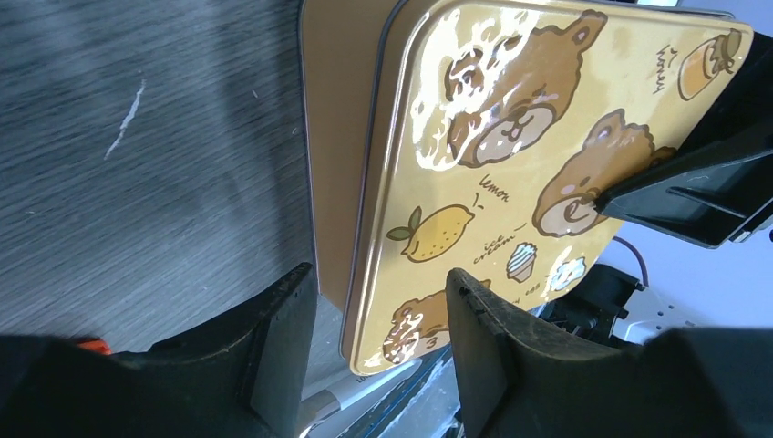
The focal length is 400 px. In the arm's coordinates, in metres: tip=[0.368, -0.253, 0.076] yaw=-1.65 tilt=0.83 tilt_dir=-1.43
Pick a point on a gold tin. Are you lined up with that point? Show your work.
Gold tin: pixel (492, 105)
Spot straight below the gripper: (369, 261)
Offset right in the picture ≈ 0.042 m
Offset up in the picture ≈ 0.054 m
Picture right, in the arm's axes = (cos(yaw), sin(yaw)) = (cos(-1.65), sin(-1.65)) = (-0.079, -0.997)
Picture up, in the arm's axes = (-sin(yaw), cos(yaw)) = (0.997, -0.079)
Move = offset right * picture right + offset up * picture up = 0.042 * (-0.079, -0.997) + 0.054 * (0.997, -0.079) = (0.051, -0.046) m
Goal = tip + move = (0.368, -0.253) + (0.051, -0.046) = (0.419, -0.299) m
Distance to move = sqrt(0.051^2 + (-0.046)^2) = 0.069 m
Lined up (within 0.02 m)? 0.069 >= 0.02, so no
